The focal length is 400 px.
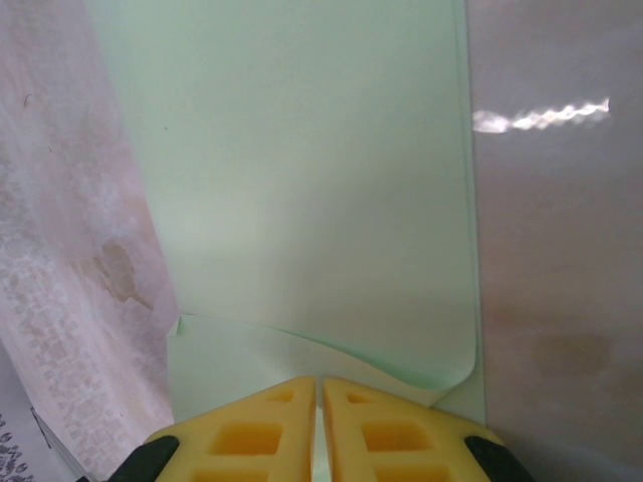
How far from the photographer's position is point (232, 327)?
0.108 m

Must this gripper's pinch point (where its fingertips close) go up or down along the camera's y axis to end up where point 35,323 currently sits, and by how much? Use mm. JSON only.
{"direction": "down", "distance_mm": 28}

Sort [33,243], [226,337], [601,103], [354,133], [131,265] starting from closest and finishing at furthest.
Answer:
[601,103], [354,133], [226,337], [131,265], [33,243]

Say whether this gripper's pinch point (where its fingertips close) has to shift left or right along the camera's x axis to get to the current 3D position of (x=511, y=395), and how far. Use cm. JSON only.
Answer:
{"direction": "right", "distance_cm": 2.9}

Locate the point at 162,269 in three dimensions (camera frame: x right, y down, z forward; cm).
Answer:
(-5.2, 0.8, 12.8)

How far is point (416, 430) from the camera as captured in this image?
6.9cm

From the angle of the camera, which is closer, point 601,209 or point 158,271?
point 601,209

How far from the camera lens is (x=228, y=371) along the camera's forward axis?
0.118m

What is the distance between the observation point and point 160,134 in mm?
100

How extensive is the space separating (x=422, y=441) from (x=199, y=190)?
2.86 inches

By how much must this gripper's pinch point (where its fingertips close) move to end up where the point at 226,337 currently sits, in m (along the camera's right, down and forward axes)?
(-0.028, -0.009, 0.019)

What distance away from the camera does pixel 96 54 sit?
107 millimetres

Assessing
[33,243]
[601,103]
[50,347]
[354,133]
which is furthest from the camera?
[50,347]

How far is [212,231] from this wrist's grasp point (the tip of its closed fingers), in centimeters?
4.8

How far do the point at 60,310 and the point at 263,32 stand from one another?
24.2cm

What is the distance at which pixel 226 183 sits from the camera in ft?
0.291

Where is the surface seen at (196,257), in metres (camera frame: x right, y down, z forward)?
(-0.034, 0.003, 0.108)

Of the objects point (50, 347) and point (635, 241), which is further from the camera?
point (50, 347)

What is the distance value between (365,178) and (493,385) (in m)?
0.040

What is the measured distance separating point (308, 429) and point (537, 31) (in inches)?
2.63

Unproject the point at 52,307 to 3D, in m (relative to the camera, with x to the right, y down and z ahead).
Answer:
(-0.174, 0.040, 0.252)

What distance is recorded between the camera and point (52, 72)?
0.422 feet

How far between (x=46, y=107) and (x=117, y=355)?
0.119 m

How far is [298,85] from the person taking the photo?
6.8 cm

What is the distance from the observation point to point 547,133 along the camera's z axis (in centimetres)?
4.7

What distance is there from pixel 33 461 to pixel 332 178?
2.567ft

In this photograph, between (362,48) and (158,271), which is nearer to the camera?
(362,48)
